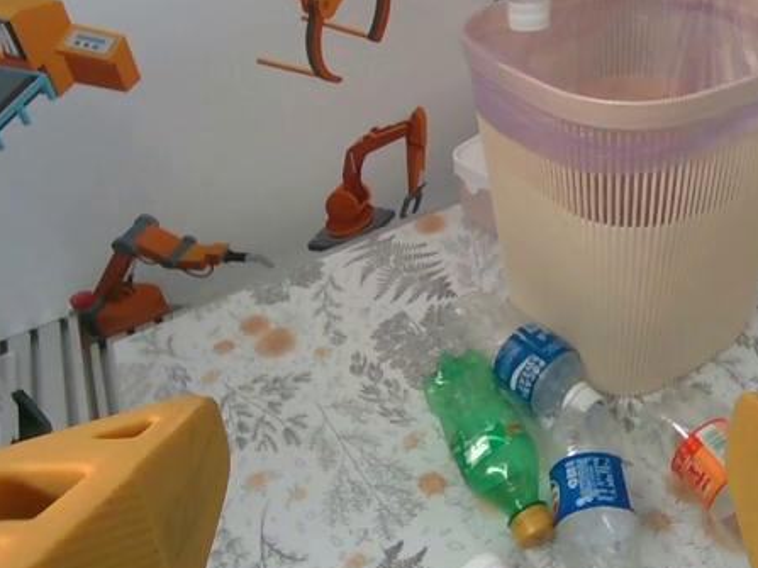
### If this image were rotated 180 degrees, which side of the gripper would the orange label at 699,462 be on, right or left?
A. right B. left
B

### Starting above the orange label at 699,462, does the gripper need to move right in the image to reach the blue label at 585,478?
A. yes B. no
B

### If the image centre were the origin and the x-axis pointed left, would the bin at 643,122's x value be negative or positive?
A. positive B. negative
B

